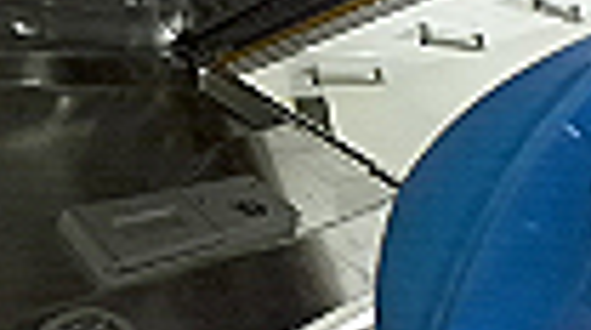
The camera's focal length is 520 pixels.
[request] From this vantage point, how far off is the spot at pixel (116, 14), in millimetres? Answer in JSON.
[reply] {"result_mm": 868}
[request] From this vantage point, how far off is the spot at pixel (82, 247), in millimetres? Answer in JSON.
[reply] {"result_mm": 373}
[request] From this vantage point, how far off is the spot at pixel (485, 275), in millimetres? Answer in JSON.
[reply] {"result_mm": 161}
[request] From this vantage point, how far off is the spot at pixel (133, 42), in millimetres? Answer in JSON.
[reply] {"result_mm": 881}
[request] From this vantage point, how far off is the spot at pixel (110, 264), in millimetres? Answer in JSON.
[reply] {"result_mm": 354}
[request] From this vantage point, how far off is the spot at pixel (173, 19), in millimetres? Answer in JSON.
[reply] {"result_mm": 919}
